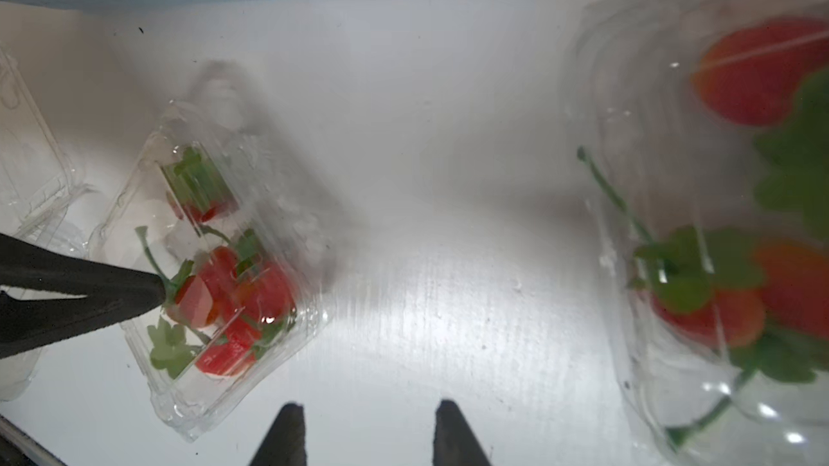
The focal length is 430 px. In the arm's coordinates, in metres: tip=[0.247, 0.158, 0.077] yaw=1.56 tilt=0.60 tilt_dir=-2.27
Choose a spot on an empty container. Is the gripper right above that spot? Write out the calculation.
Empty container: pixel (0, 126)
Where the gripper would land: (445, 318)
Error right in the picture ≈ -0.304 m
Error up in the picture ≈ 0.067 m
Picture right, in the arm's axes = (cos(yaw), sin(yaw)) = (cos(1.56), sin(1.56)) = (0.011, 1.000)
Picture up, in the arm's axes = (-sin(yaw), cos(yaw)) = (-1.000, 0.011)
Move = error right · picture right + error up · picture up = -0.304 · (0.011, 1.000) + 0.067 · (-1.000, 0.011) = (-0.070, -0.303) m
New position = tip + move = (0.247, 0.158) + (-0.070, -0.303) = (0.177, -0.145) m
Distance to move = √((-0.070)² + (-0.303)²) = 0.311 m
Lined up (within 0.02 m)? 0.311 ≥ 0.02, so no
